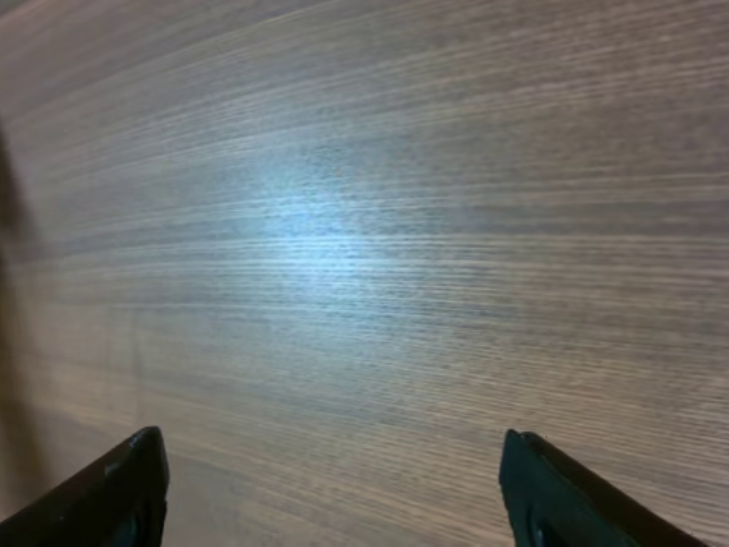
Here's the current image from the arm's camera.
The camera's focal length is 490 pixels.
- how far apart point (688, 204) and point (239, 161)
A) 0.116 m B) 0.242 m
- B
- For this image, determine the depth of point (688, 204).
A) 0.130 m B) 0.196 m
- B
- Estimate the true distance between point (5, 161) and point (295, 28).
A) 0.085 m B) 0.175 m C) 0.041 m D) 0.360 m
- D
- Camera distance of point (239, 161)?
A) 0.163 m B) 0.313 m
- B
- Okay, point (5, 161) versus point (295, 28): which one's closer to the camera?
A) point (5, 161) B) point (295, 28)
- B
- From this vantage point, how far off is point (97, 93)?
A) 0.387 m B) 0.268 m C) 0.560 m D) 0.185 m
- A
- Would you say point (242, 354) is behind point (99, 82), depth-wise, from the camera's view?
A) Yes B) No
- B
